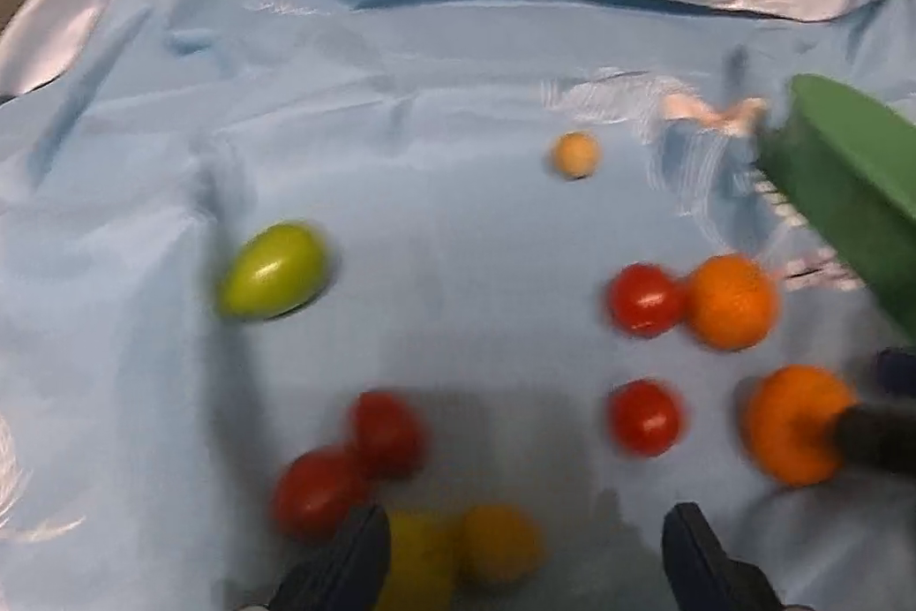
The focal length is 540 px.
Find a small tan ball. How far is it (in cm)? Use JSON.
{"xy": [575, 154], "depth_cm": 27.7}
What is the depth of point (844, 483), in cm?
18.5
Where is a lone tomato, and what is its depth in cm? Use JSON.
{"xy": [645, 417], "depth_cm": 18.1}
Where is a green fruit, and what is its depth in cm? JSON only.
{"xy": [272, 270], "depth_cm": 18.2}
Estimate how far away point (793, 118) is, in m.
0.247
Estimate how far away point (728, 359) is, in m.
0.227
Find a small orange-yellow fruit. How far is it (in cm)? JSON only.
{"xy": [499, 546], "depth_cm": 14.7}
